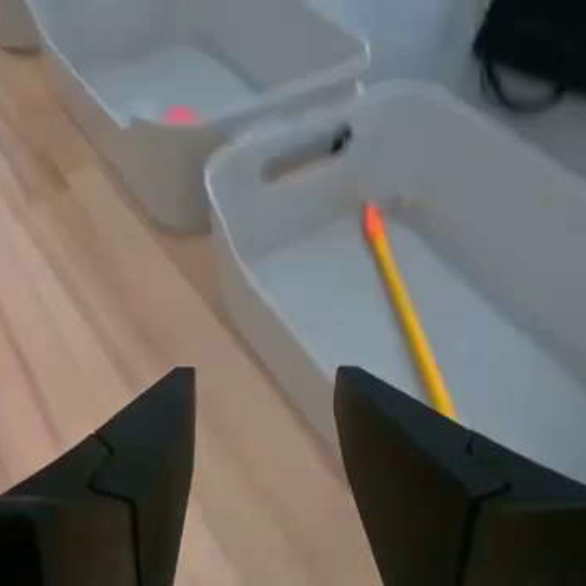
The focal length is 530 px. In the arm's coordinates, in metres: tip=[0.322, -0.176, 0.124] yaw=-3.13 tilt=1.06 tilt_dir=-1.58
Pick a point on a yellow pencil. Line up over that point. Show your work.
Yellow pencil: pixel (404, 310)
Going straight down, the gripper lands at: (236, 552)
Offset right in the image ≈ 0.085 m
Offset up in the image ≈ 0.111 m
Image right, in the arm's axes = (cos(yaw), sin(yaw)) = (cos(-3.13), sin(-3.13)) = (-1.000, -0.012)
Image up, in the arm's axes = (-sin(yaw), cos(yaw)) = (0.012, -1.000)
Move = offset right × image right + offset up × image up = 0.085 × (-1.000, -0.012) + 0.111 × (0.012, -1.000) = (-0.084, -0.112) m
Target = tip + move = (0.322, -0.176) + (-0.084, -0.112) = (0.238, -0.288) m
Distance to move = √((-0.084)² + (-0.112)²) = 0.140 m
Lined up before the move (within 0.02 m)? 0.140 ≥ 0.02, so no
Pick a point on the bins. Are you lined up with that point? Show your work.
Bins: pixel (554, 244)
Going straight down, the gripper lands at: (236, 552)
Offset right in the image ≈ 0.143 m
Offset up in the image ≈ 0.116 m
Image right, in the arm's axes = (cos(yaw), sin(yaw)) = (cos(-3.13), sin(-3.13)) = (-1.000, -0.012)
Image up, in the arm's axes = (-sin(yaw), cos(yaw)) = (0.012, -1.000)
Move = offset right × image right + offset up × image up = 0.143 × (-1.000, -0.012) + 0.116 × (0.012, -1.000) = (-0.142, -0.118) m
Target = tip + move = (0.322, -0.176) + (-0.142, -0.118) = (0.180, -0.294) m
Distance to move = √((-0.142)² + (-0.118)²) = 0.185 m
Lined up (within 0.02 m)? 0.185 ≥ 0.02, so no
